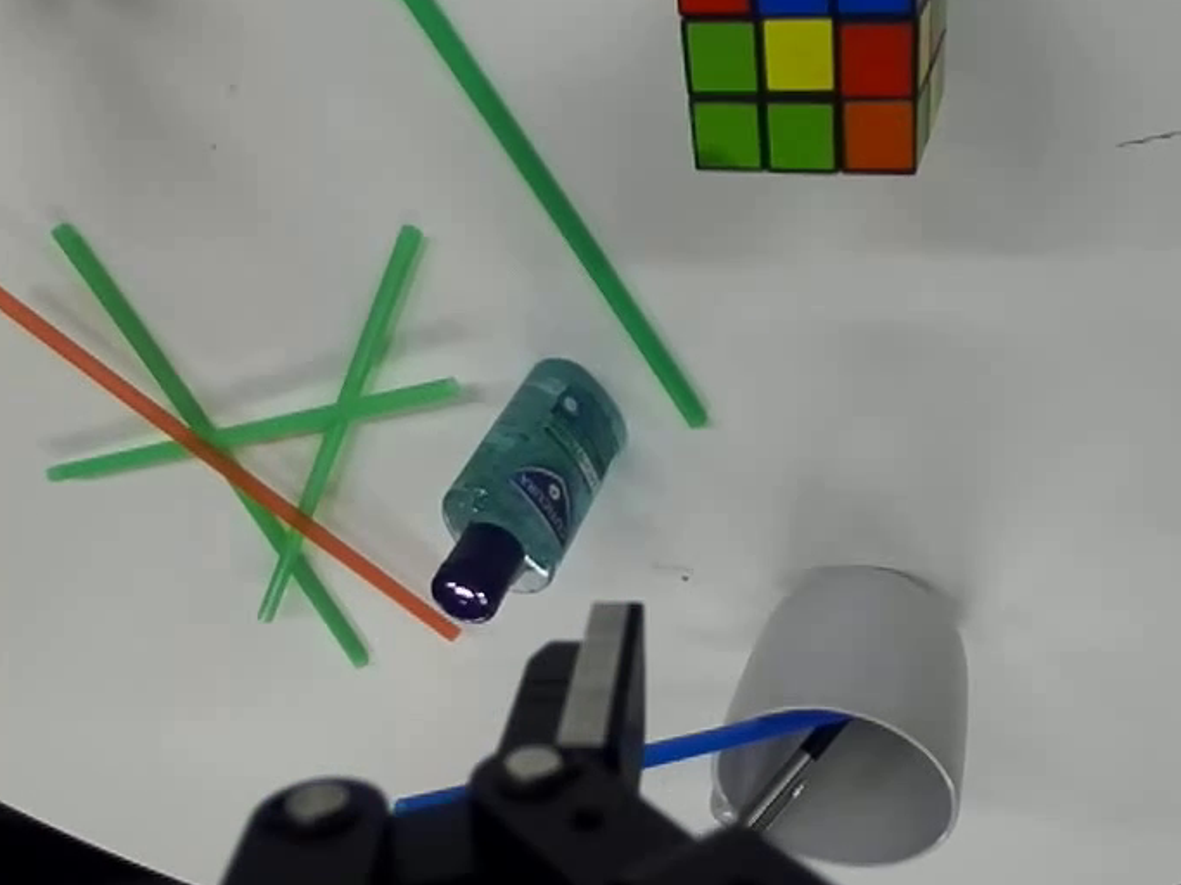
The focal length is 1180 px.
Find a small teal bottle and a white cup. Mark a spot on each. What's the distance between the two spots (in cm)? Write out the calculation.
Small teal bottle: at (538, 467), depth: about 42.9 cm
White cup: at (858, 649), depth: about 44.5 cm
Gap in the image plane: about 13.6 cm
Depth gap = 44.5 - 42.9 = 1.6 cm
Total distance = sqrt(gap in the image plane^2 + depth gap^2) = sqrt(13.6^2 + 1.6^2) = 13.7 cm
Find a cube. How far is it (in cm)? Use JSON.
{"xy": [804, 54], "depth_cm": 26.2}
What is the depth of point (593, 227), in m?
0.42
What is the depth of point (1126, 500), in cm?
43.9
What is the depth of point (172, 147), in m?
0.45
